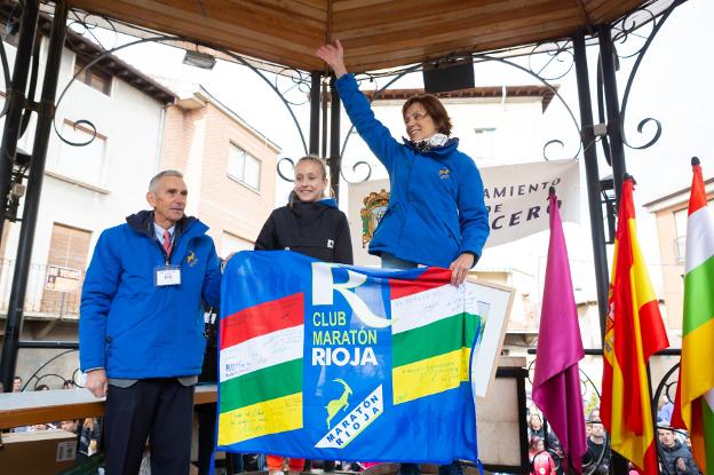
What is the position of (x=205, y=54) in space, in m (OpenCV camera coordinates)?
(-1.05, -1.27, 3.32)

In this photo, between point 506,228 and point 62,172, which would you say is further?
point 62,172

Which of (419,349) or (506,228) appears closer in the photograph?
(419,349)

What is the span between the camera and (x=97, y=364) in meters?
1.77

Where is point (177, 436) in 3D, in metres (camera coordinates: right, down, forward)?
(-0.70, 0.78, 1.87)

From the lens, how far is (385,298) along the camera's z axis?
6.00 ft

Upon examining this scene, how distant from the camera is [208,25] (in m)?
3.07

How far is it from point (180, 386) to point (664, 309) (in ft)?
79.3

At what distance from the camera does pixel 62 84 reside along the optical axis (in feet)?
42.3

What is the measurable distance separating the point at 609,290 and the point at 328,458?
6.04 feet

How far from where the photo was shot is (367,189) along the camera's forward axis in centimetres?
401

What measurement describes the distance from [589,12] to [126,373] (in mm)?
3147

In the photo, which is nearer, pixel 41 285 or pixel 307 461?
pixel 307 461

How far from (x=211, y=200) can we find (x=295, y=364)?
13.9m

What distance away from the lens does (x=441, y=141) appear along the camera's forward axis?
6.75 ft

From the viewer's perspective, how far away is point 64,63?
1324cm

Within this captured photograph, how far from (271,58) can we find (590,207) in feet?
7.76

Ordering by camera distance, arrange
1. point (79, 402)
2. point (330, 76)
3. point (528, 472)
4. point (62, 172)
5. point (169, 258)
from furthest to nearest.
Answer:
point (62, 172) > point (330, 76) > point (528, 472) > point (169, 258) > point (79, 402)

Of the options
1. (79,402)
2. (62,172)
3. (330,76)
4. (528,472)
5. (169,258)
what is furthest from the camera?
(62,172)

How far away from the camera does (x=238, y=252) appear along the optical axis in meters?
1.98

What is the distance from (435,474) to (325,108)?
246 cm

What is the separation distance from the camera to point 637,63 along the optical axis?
2812 millimetres

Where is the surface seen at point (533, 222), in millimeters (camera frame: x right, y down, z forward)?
(1374, -116, 3715)
